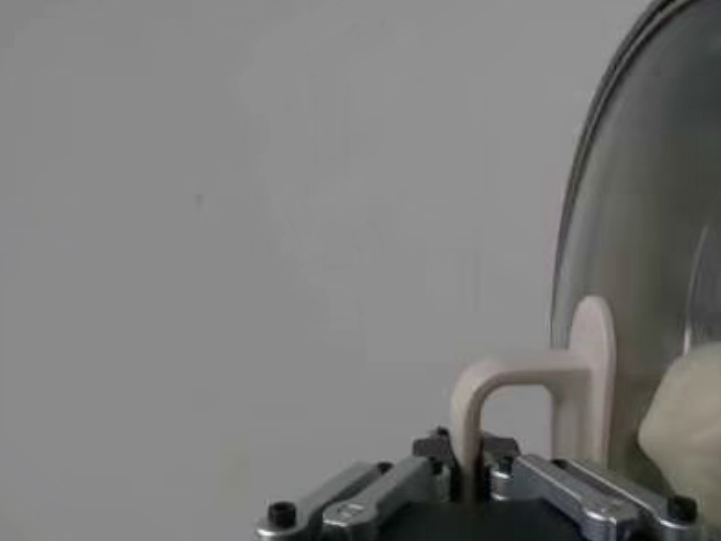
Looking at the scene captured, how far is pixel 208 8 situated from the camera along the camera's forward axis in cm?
49.1

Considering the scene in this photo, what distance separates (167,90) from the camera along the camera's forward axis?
1.648 ft

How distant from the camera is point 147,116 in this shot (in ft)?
1.656

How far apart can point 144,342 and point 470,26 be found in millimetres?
362

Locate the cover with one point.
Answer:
[646, 180]

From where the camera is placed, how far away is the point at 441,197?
0.489m

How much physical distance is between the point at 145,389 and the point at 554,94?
0.409m

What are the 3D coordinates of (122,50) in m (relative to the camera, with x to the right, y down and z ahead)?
(-0.183, -0.170, 0.502)

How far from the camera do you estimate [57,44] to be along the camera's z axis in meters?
0.506

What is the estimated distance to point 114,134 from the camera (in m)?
0.507

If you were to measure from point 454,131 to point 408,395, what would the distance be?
0.217 meters

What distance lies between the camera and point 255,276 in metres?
0.506

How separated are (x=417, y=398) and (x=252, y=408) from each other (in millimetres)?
138

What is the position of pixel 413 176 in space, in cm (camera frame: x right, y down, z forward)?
(4.4, -7.5, 49.0)

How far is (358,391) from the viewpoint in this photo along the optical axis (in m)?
0.502
